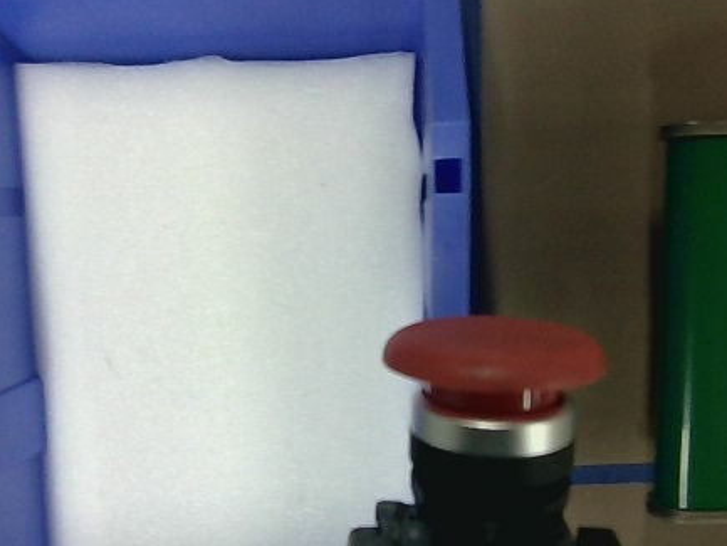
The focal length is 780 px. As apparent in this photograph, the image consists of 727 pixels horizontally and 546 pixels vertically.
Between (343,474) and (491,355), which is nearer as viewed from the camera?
(491,355)

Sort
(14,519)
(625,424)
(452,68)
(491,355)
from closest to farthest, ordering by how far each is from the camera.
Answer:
(491,355), (452,68), (14,519), (625,424)

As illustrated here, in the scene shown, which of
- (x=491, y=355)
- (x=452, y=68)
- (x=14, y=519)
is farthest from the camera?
(x=14, y=519)

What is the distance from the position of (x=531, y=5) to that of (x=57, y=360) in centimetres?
26.8

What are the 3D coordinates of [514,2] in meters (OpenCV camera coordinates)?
(0.069, -0.124, 0.355)

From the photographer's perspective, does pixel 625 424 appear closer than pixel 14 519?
No

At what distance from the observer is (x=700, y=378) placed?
30.0cm

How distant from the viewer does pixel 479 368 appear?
0.430ft

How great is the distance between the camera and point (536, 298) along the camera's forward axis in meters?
0.37

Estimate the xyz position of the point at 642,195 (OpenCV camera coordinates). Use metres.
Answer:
(0.131, -0.037, 0.359)

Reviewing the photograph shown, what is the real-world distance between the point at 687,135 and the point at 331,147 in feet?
0.48

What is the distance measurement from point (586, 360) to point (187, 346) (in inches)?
9.92

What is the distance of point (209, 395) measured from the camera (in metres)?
0.36

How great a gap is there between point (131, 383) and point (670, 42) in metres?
0.29

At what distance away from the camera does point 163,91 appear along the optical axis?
0.35 meters

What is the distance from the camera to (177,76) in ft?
1.14

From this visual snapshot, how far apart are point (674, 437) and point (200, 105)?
24.3 centimetres

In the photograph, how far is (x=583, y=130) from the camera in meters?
0.36

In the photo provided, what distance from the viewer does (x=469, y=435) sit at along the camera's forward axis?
5.16 inches

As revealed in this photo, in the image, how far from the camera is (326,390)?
35.5 cm

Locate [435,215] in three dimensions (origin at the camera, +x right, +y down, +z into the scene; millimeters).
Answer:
(22, -17, 232)

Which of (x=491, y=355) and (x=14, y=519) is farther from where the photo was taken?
(x=14, y=519)
